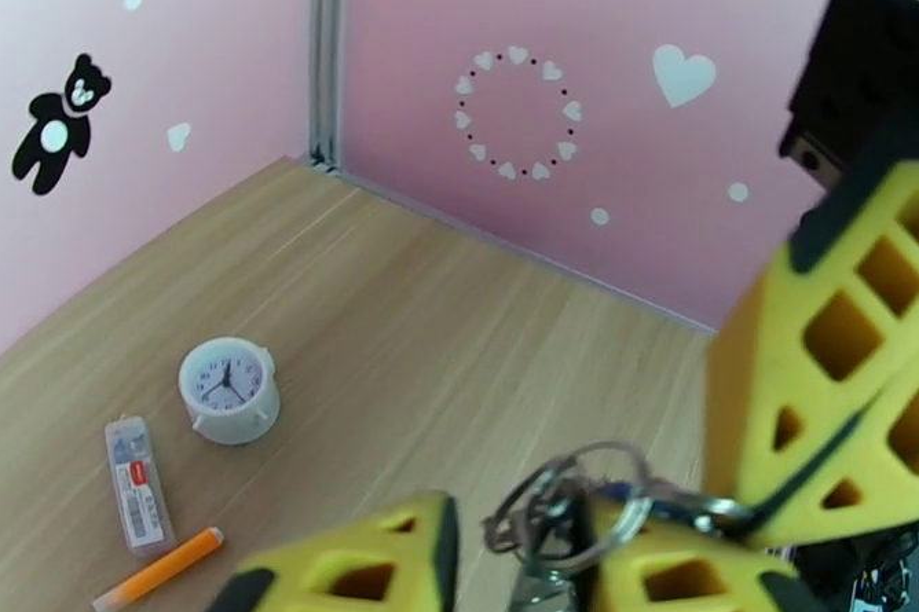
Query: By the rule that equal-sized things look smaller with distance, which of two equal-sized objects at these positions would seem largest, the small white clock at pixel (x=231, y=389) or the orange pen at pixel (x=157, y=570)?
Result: the orange pen
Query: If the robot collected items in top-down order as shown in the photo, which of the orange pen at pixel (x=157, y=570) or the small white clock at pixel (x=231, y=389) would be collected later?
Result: the orange pen
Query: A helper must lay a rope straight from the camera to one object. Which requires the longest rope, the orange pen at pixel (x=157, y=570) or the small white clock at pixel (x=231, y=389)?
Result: the small white clock
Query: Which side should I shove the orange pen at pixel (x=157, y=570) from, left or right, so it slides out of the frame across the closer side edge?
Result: right
